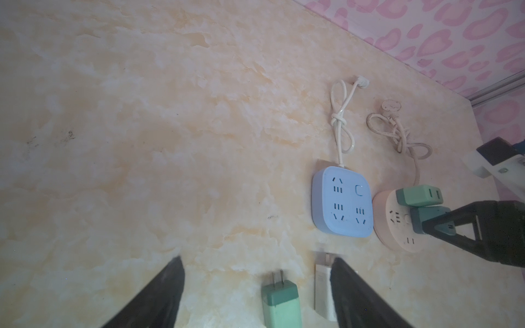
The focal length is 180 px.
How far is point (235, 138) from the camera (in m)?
0.286
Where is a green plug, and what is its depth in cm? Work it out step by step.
Location: (281, 306)
Endpoints: (262, 302), (298, 298)
Size in pixels = sqrt((298 - 262)**2 + (302 - 298)**2) = 36 px
True size ~ 4.4 cm
Distance = focal length * true size / size in pixels = 180 * 4.4 / 36 = 22.0 cm
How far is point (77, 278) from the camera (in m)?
0.184
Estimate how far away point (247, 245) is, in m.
0.248
